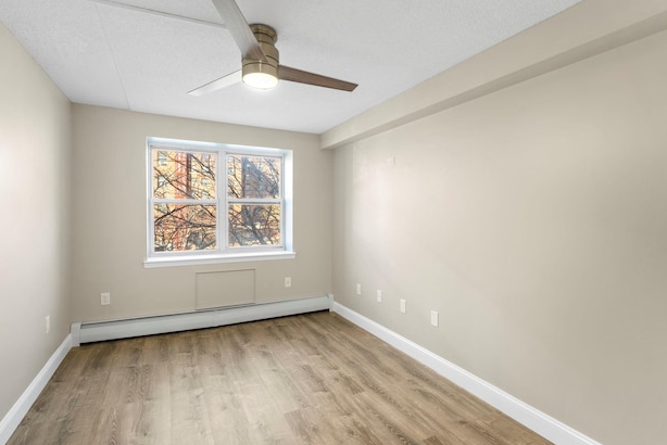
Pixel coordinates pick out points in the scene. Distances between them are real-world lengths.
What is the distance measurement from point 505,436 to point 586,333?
2.52ft

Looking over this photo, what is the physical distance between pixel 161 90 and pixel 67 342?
8.03ft

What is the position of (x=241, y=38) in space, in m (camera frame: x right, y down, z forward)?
(-0.41, -0.81, 1.48)

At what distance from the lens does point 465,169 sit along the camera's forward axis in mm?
2516

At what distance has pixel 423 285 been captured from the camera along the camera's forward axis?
2934 mm

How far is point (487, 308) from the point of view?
2.35 meters

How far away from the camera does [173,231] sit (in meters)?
3.85

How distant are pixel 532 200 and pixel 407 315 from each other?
5.09ft

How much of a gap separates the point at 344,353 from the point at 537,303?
1733mm

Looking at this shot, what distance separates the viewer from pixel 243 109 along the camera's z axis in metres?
3.35

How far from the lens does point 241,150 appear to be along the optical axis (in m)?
4.14

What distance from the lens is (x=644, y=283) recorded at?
1568 mm

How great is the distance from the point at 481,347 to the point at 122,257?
3.46 metres

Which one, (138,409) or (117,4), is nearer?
(117,4)

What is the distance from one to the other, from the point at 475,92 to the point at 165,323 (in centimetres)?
366

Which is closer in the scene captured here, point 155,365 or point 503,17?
point 503,17

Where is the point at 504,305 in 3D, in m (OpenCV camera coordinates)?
(1.16, 0.56, 2.23)

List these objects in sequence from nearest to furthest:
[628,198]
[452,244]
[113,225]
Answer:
1. [628,198]
2. [452,244]
3. [113,225]

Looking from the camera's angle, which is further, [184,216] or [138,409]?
[184,216]

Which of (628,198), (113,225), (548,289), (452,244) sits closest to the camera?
(628,198)

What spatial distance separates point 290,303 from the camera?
13.8 feet

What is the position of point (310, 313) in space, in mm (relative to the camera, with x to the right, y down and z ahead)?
(-305, 1185, 4316)

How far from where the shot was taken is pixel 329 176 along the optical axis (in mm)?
4465
